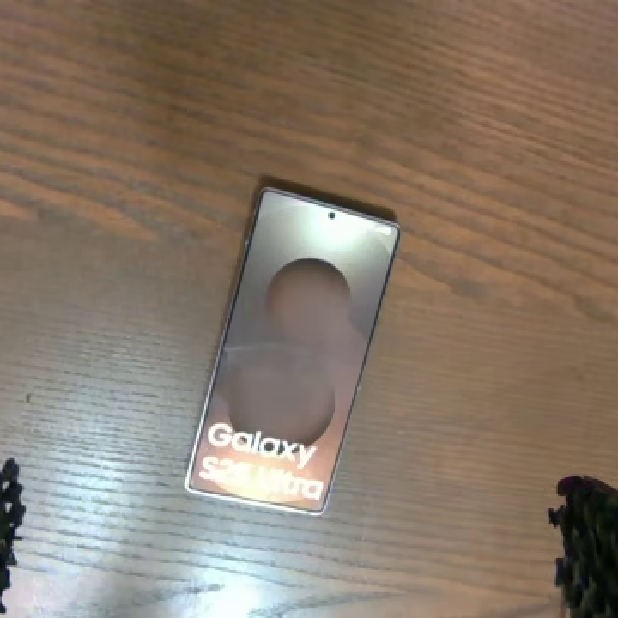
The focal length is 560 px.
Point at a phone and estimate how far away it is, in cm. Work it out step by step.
Location: (321, 248)
Opposite edges: (252, 504), (332, 204)
Apparent span = sqrt((332 - 252)**2 + (504 - 204)**2) = 310 px
Physical span ~ 16.4 cm
Distance = focal length * physical span / apparent span = 560 * 16.4 / 310 = 29.6 cm
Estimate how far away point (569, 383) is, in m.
0.337
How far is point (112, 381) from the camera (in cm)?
28.6
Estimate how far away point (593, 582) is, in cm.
8.7
